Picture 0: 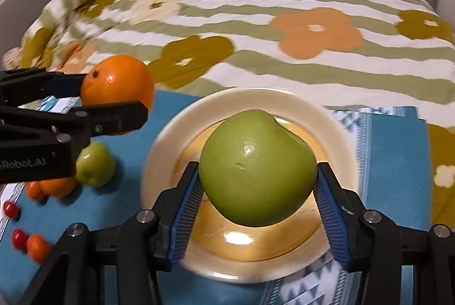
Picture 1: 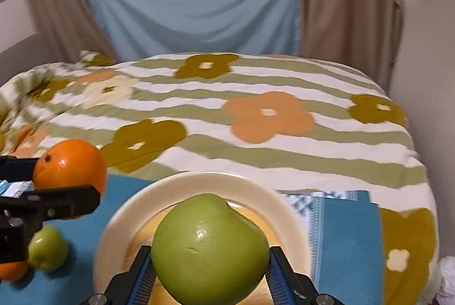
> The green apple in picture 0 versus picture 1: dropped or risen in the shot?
risen
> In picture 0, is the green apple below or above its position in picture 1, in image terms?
above
